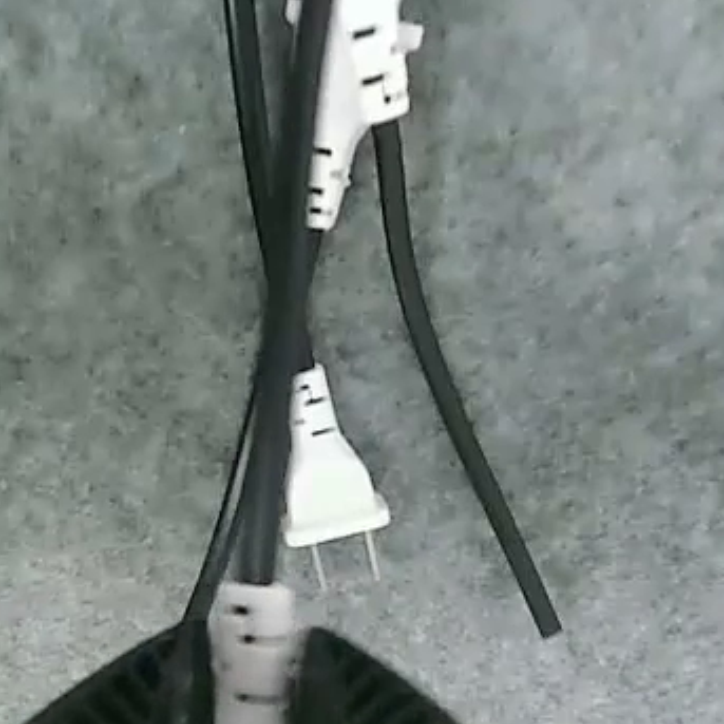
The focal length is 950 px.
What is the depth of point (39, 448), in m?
0.211
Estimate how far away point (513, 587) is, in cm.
24.3
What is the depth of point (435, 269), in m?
0.203
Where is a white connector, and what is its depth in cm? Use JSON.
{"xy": [366, 79], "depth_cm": 17.3}
